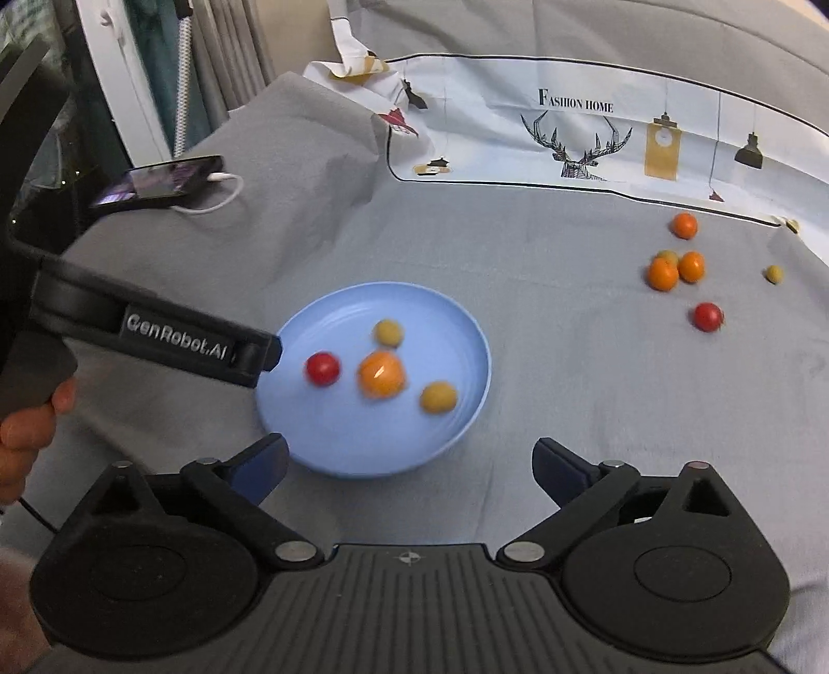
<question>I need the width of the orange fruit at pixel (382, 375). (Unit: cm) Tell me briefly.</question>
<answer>That'd be about 4.0cm.</answer>
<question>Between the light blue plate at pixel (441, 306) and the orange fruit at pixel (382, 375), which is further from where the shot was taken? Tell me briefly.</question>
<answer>The light blue plate lies farther out.</answer>
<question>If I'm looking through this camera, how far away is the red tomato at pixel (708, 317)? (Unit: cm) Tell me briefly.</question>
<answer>32.3cm from the camera.</answer>
